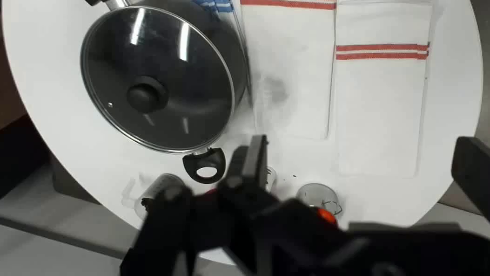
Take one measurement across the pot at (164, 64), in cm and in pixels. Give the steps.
Physical size ~ 23.9 cm
Edge pixels: (114, 126), (192, 2)
Apparent size = sqrt((192 - 114)**2 + (126 - 2)**2) = 146 px
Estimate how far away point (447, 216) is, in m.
1.41
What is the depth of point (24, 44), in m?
0.65
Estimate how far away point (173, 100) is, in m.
0.52
